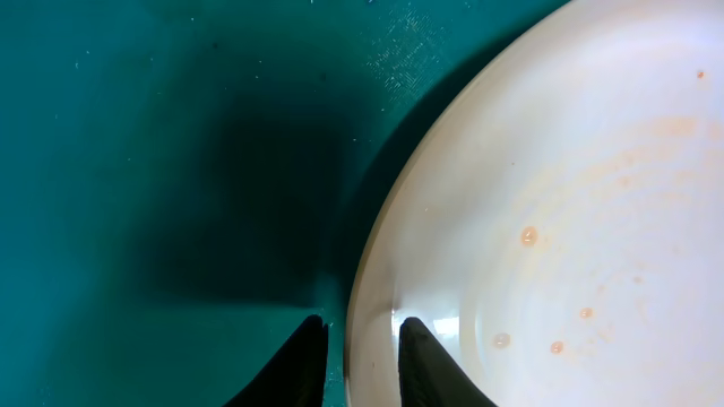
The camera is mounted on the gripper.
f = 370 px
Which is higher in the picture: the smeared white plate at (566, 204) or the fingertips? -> the smeared white plate at (566, 204)
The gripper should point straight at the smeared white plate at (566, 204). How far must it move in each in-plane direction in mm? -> 61 millimeters right; 25 millimeters up
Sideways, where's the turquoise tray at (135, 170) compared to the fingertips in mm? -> 57 millimeters left
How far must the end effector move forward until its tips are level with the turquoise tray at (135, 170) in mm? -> 16 millimeters
